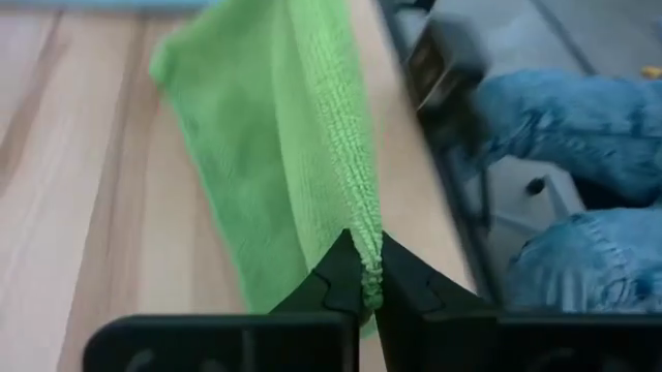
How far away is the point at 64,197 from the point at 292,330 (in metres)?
0.168

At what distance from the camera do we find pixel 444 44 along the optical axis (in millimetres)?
186

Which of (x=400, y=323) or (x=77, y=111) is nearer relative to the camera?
(x=400, y=323)

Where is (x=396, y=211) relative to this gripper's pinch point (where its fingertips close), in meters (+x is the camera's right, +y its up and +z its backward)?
(0.024, 0.007, -0.071)

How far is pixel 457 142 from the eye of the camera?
205mm

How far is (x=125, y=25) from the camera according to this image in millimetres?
210

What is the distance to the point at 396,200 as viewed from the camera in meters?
0.183

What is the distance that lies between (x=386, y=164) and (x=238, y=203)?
8.5cm

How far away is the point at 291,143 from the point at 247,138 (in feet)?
0.161

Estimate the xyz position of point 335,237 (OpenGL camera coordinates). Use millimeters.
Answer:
(1, -16, -114)

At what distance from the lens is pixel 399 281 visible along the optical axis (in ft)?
0.232

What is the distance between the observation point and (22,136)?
0.163m

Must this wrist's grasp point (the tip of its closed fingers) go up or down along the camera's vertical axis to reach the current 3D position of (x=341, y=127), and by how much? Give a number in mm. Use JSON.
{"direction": "up", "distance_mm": 41}

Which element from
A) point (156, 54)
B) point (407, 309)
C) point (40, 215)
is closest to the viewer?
point (407, 309)

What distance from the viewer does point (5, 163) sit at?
0.155m

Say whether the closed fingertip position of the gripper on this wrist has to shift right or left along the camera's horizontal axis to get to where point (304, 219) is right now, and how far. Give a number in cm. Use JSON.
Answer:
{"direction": "left", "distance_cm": 2.1}

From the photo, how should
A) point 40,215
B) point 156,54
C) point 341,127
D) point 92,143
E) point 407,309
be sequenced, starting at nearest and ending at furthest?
point 407,309 < point 341,127 < point 40,215 < point 92,143 < point 156,54

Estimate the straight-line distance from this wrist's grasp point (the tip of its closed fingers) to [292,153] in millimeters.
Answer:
48

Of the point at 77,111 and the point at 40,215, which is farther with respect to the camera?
the point at 77,111

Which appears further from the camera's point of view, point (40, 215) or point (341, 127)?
point (40, 215)

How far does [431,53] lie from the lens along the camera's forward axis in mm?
195

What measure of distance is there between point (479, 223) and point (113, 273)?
0.182m

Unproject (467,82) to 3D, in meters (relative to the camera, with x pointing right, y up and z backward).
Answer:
(0.075, 0.060, -0.187)

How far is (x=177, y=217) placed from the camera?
0.157m

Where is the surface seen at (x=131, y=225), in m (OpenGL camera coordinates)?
(-0.092, -0.017, -0.152)

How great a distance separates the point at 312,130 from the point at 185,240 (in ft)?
0.262

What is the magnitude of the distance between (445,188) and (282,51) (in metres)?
0.116
